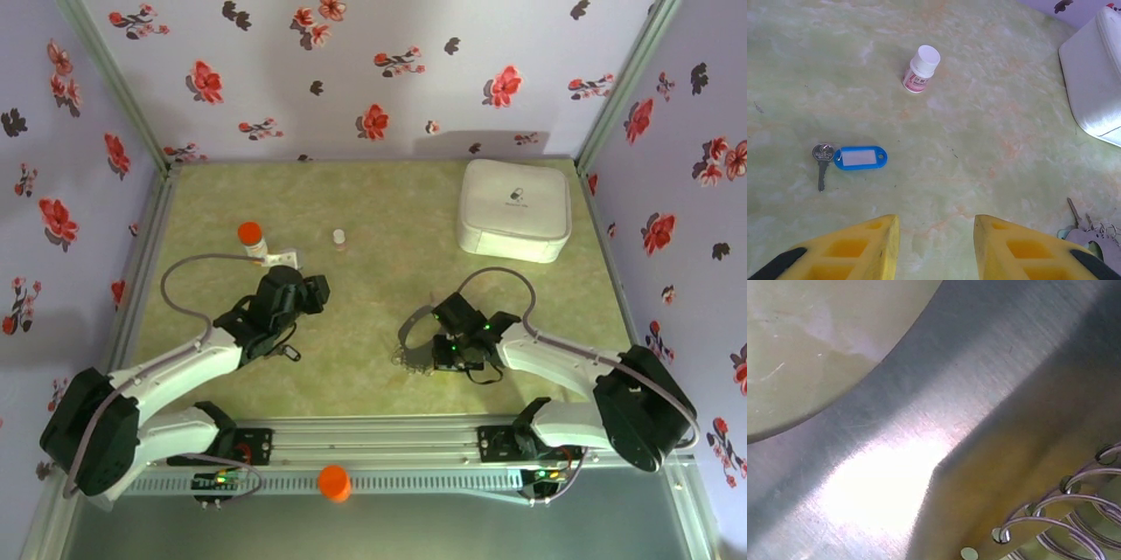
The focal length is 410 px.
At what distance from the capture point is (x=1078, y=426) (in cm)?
8.2

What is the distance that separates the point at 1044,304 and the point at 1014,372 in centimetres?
1.5

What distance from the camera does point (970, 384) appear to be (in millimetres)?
88

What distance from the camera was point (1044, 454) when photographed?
0.086m

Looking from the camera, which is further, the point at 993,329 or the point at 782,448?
the point at 782,448

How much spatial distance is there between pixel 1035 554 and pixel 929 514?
1.06 inches

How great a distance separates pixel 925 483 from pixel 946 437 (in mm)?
13

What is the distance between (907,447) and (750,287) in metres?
0.054

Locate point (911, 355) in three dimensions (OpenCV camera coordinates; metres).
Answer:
(-0.005, -0.014, 0.091)

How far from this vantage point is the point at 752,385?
0.105 metres

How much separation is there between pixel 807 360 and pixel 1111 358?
0.225ft

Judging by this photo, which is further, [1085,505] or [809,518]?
[809,518]

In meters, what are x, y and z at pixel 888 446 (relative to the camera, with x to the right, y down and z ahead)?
(-0.011, 0.006, 0.097)

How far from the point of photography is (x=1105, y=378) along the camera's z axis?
79 mm

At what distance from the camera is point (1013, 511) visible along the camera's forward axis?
3.59 inches

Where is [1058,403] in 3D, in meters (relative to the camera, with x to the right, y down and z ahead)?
(0.026, -0.003, 0.083)

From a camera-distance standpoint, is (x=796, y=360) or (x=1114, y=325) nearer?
(x=1114, y=325)

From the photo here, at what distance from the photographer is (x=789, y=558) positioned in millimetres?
114

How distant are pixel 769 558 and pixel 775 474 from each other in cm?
2.6

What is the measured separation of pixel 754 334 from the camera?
102 millimetres

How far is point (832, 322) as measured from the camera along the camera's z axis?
9.5 cm
